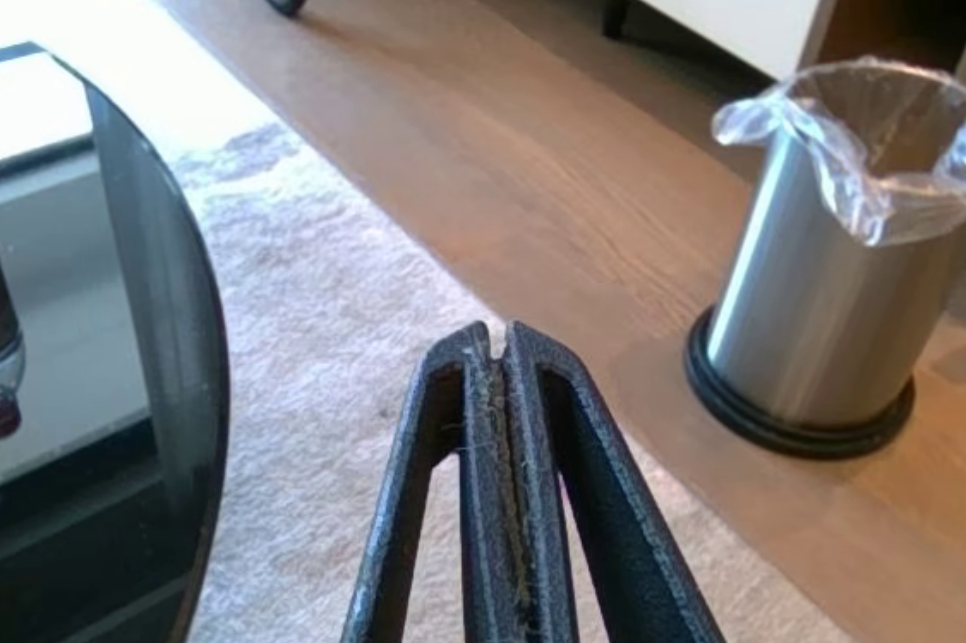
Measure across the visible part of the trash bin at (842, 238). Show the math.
Actual span ≈ 36.5 cm
Edges: (767, 446), (905, 66)
Apparent span = sqrt((905 - 767)^2 + (446 - 66)^2) = 404 px
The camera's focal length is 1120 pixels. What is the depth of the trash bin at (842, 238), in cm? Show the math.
Depth = focal length * actual span / apparent span = 1120 * 36.5 / 404 = 101.2 cm
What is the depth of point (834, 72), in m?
0.981
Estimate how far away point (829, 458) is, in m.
1.076
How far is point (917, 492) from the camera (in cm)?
105.4
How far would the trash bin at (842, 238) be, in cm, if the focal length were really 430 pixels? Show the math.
Depth = focal length * actual span / apparent span = 430 * 36.5 / 404 = 38.8 cm
